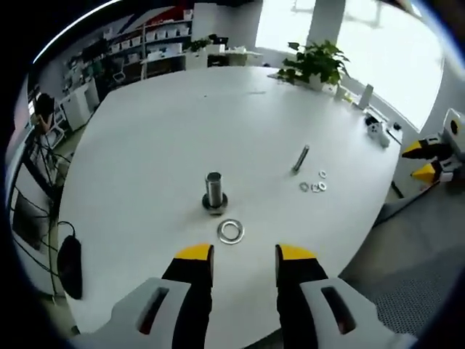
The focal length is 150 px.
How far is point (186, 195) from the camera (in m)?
0.23
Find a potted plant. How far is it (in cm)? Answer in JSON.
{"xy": [318, 65], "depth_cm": 56.7}
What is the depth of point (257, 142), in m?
0.33
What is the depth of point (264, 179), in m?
0.26
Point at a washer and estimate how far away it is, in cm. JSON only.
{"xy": [229, 222], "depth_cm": 20.6}
